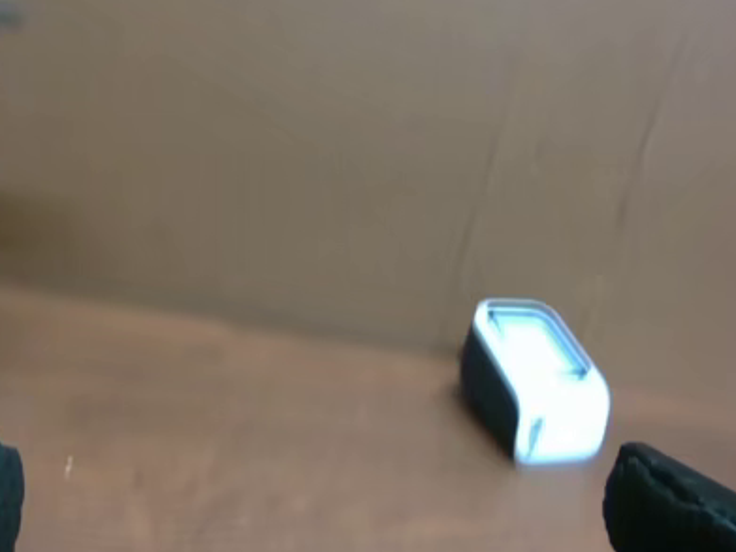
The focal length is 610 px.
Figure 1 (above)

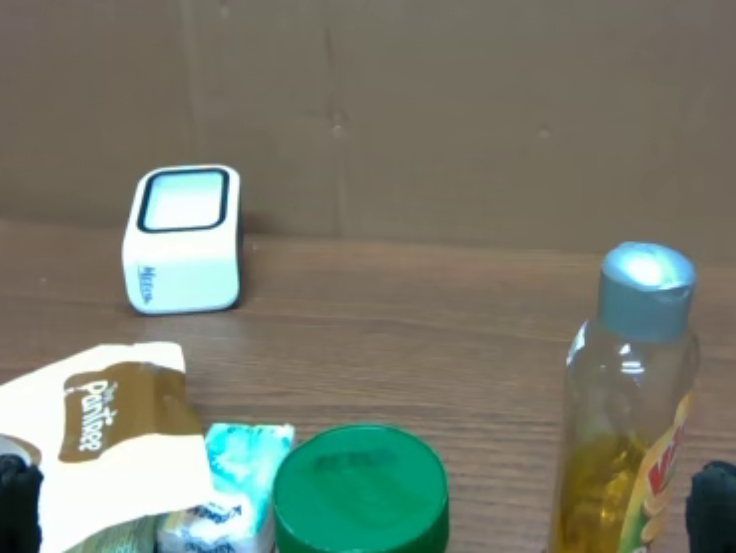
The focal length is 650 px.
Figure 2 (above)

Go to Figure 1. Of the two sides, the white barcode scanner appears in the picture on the right.
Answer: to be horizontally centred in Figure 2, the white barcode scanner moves right.
